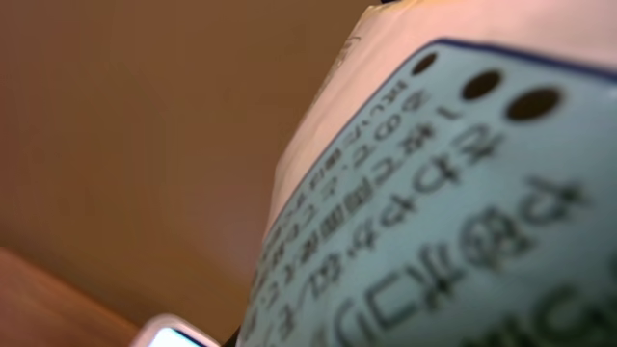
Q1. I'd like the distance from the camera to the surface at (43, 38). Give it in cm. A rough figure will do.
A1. 28 cm

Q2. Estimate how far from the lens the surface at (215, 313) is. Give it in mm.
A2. 379 mm

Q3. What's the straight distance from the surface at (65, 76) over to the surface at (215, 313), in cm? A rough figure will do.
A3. 30 cm

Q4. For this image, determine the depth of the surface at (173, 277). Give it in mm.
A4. 361 mm

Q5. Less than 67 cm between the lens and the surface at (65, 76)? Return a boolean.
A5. true

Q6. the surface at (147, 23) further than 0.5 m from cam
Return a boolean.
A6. false

